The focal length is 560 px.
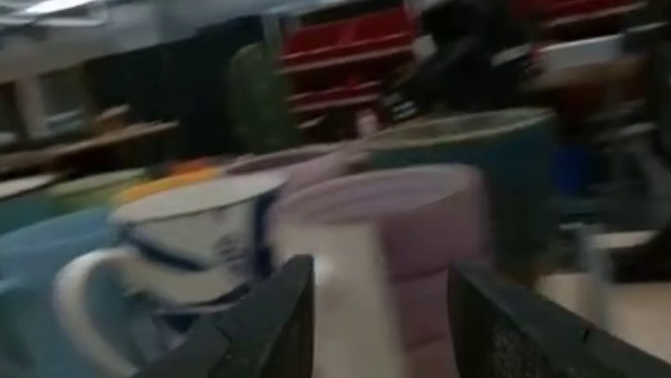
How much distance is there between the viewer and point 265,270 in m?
0.24

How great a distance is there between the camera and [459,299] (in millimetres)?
98

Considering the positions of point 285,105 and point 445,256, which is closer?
point 445,256

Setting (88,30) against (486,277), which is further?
(88,30)

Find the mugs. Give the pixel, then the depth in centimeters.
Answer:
(380, 260), 19.4 centimeters

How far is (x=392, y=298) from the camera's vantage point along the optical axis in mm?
196

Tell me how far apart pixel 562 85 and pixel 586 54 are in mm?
152

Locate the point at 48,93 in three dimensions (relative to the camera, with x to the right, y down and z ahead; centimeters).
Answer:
(-235.6, -78.1, 456.1)

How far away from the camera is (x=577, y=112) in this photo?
242.4 cm

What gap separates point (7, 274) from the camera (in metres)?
0.27

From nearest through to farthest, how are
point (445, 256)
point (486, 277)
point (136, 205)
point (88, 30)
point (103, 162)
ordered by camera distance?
1. point (486, 277)
2. point (445, 256)
3. point (136, 205)
4. point (103, 162)
5. point (88, 30)

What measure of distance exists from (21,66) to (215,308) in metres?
5.29

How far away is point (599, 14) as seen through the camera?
3020 millimetres

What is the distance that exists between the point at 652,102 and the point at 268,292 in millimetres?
2707

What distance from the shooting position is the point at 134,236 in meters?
0.23

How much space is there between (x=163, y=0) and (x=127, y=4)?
12.45 inches

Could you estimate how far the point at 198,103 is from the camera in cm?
370.6

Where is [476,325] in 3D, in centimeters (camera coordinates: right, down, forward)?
(2.3, 2.2, 8.9)
